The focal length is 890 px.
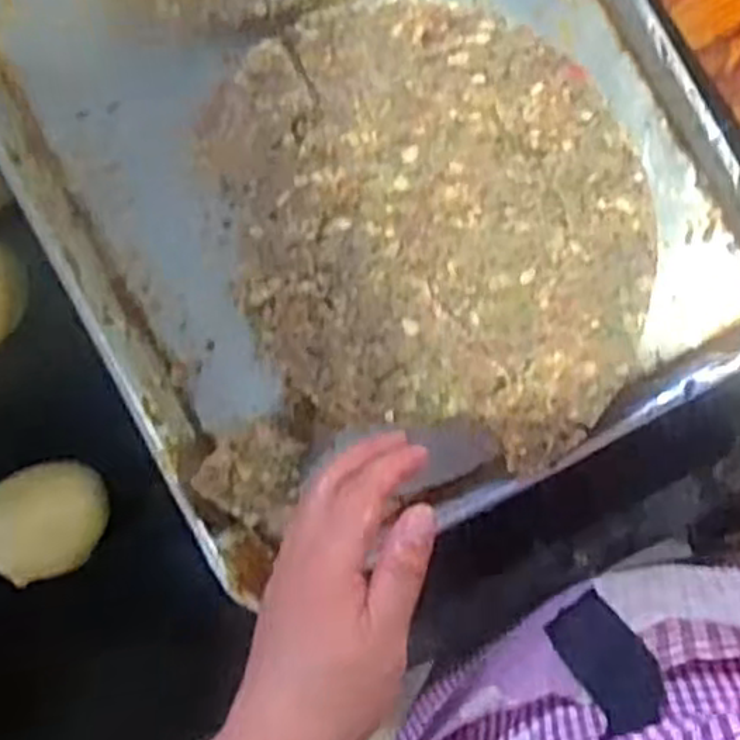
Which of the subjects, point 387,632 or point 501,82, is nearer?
point 387,632

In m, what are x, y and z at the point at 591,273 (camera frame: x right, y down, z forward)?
(0.132, -0.057, 0.512)

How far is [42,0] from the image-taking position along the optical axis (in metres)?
0.648

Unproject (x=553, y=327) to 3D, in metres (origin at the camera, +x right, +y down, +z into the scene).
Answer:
(0.111, -0.026, 0.525)

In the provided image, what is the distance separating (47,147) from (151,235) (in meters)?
0.091

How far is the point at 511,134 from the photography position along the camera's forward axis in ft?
1.687

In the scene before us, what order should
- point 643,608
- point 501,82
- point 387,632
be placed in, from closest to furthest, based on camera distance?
point 387,632
point 643,608
point 501,82

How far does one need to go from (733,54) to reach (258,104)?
294 mm

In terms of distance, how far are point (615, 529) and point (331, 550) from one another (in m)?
0.248

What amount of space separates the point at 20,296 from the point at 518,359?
35.3 centimetres

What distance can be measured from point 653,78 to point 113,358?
38.6 cm

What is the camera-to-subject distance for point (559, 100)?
50.3 centimetres

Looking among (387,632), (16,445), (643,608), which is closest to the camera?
(387,632)

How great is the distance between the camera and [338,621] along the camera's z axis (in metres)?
0.416

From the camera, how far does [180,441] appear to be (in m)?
0.622

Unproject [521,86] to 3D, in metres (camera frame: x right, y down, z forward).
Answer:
(0.090, -0.169, 0.508)

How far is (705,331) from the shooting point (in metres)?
0.553

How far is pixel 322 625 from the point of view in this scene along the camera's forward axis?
1.361 feet

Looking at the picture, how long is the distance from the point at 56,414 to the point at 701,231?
1.914 ft

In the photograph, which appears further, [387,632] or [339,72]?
[339,72]

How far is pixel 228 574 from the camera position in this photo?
0.607 m

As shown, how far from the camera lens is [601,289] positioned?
0.513 m

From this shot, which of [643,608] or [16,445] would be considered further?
[16,445]
